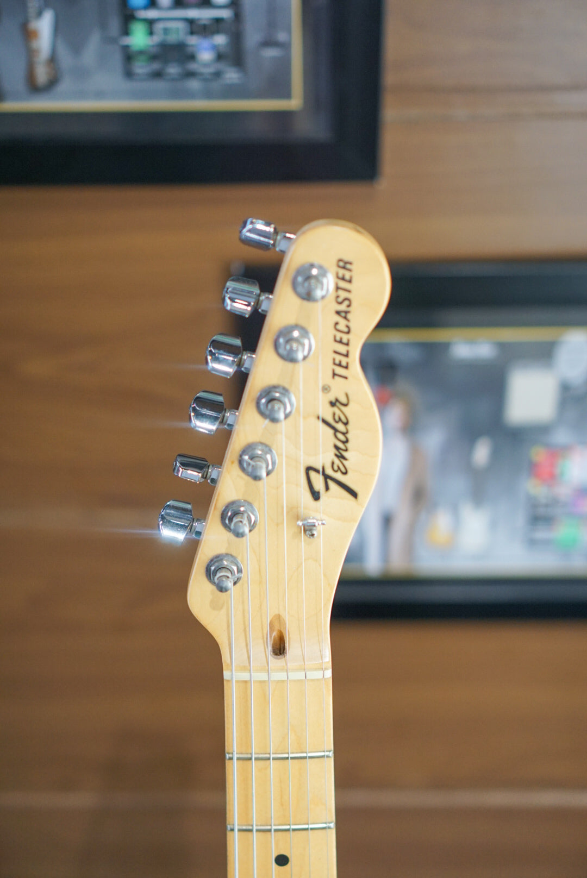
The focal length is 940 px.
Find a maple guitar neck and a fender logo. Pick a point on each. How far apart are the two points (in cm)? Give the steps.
Maple guitar neck: at (280, 772), depth ~ 39.7 cm
Fender logo: at (337, 450), depth ~ 37.1 cm
Offset across the image ~ 14.0 cm
Depth offset = 39.7 - 37.1 = 2.6 cm
Straight-line distance = sqrt(offset across the image**2 + depth offset**2) = sqrt(14.0**2 + 2.6**2) = 14.2 cm
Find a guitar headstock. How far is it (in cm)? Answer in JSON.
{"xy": [286, 452], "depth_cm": 37.1}
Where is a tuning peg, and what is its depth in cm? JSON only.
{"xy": [264, 235], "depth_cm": 34.4}
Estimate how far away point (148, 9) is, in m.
0.497
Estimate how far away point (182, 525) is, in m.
0.371
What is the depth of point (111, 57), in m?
0.504
